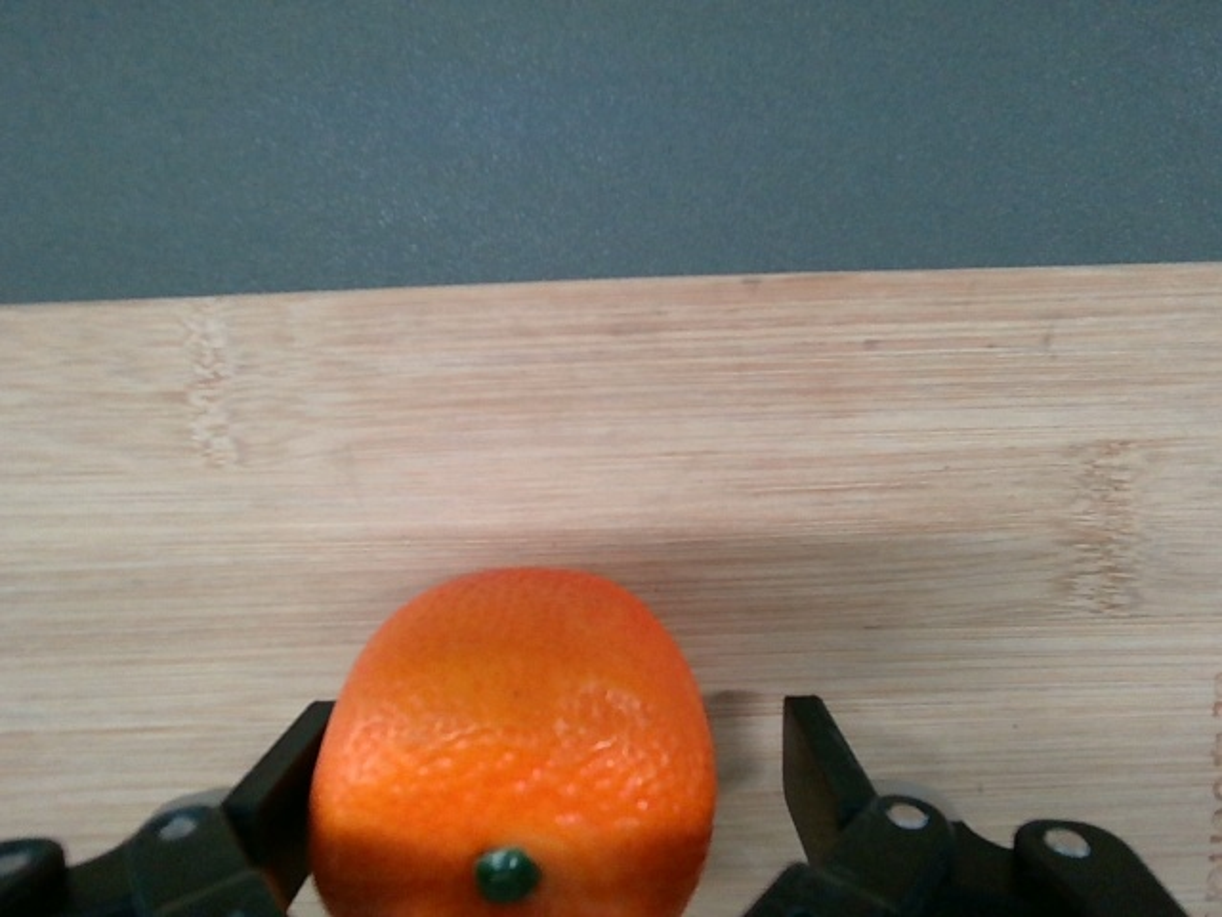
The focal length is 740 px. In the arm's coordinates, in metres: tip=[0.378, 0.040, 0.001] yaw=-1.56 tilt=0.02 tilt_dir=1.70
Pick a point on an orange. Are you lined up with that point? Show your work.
Orange: at (516, 759)
Where the gripper would land: (570, 746)
Error right in the picture ≈ -0.002 m
Error up in the picture ≈ 0.028 m
Picture right, in the arm's axes = (cos(yaw), sin(yaw)) = (cos(-1.56), sin(-1.56)) = (0.011, -1.000)
Picture up, in the arm's axes = (-sin(yaw), cos(yaw)) = (1.000, 0.011)
Move = error right × picture right + error up × picture up = -0.002 × (0.011, -1.000) + 0.028 × (1.000, 0.011) = (0.028, 0.002) m
New position = tip + move = (0.378, 0.040) + (0.028, 0.002) = (0.406, 0.042) m
Distance to move = √(0.028² + 0.002²) = 0.028 m
Lined up (within 0.02 m)? 0.028 ≥ 0.02, so no
